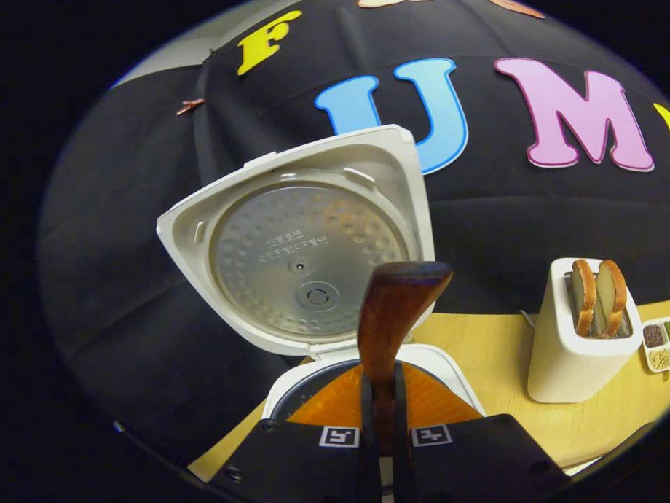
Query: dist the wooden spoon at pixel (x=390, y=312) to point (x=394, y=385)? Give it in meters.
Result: roughly 0.06 m
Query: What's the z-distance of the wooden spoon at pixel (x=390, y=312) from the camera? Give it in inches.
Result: roughly 3 in
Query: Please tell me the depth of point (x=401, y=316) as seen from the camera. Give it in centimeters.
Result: roughly 9 cm
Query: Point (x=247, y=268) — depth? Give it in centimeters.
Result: roughly 19 cm
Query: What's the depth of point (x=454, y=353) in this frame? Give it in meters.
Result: roughly 0.35 m
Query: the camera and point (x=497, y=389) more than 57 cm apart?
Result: no
